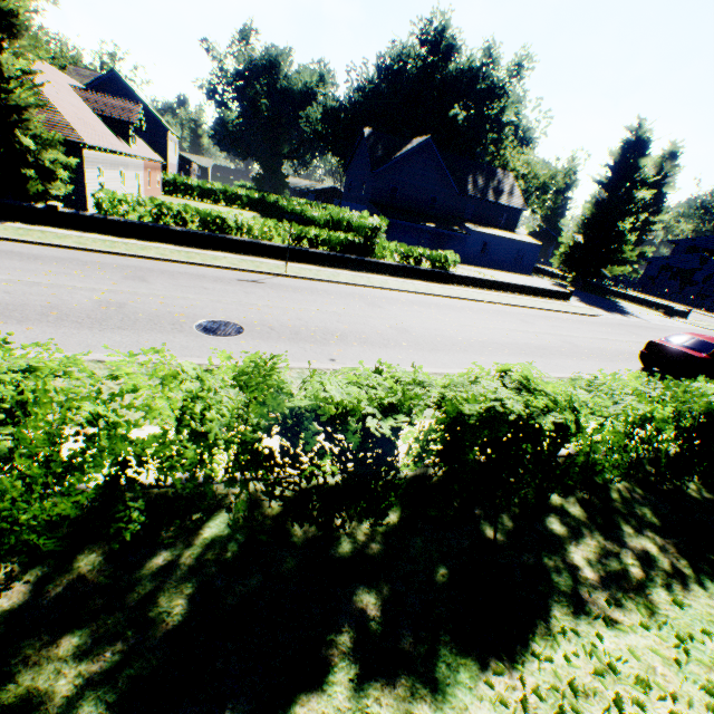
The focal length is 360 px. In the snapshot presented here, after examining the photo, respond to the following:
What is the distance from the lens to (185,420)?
3.01m

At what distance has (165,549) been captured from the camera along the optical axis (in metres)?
3.50

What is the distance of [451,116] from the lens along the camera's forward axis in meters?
44.0

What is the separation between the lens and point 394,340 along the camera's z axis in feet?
34.7

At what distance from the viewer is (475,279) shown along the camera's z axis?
22.7 m

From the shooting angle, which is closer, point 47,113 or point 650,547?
point 650,547

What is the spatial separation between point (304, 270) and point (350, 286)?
8.01ft

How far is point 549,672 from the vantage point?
3184 millimetres

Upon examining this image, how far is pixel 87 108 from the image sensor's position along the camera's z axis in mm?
24094

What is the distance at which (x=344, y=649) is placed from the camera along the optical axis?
3021mm

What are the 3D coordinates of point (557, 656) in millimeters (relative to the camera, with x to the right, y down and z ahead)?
(1861, 2784, 3318)

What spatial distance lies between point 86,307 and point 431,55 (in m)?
59.3

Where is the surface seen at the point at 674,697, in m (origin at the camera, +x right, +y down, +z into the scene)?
(2.81, 3.02, 3.16)

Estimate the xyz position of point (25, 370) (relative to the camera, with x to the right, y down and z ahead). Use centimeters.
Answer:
(-285, 12, 306)

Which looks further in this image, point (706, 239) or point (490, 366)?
point (706, 239)

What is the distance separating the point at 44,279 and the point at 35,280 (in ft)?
0.73

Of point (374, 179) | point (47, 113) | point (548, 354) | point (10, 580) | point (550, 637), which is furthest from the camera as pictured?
point (374, 179)

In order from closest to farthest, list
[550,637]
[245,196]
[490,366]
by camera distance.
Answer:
[550,637] < [490,366] < [245,196]

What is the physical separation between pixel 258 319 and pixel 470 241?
3410 cm

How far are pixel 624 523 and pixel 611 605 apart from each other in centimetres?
170

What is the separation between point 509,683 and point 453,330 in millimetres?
10756

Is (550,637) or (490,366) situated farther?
(490,366)

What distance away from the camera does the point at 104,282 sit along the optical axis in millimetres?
10117
